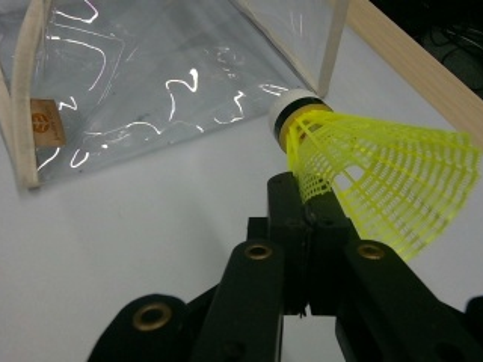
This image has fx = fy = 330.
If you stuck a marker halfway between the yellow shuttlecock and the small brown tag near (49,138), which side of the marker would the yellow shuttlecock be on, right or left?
Right.
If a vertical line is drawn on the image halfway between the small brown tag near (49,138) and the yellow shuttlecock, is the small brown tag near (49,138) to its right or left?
Left.
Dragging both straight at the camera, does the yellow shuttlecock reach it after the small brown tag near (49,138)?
No.
